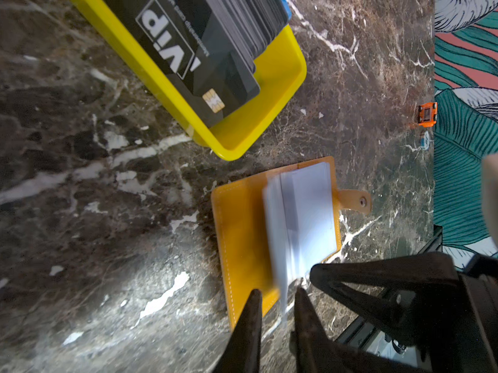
Work out how far the gripper fingertips are from the bright yellow plastic tray at 281,69. -> 143 millimeters
Say the move that gets the fingers lined up with the marble. -> 91 millimeters left, 37 millimeters up
Along the approach axis, how far is the marble ahead of the jaws? -> 38 millimeters
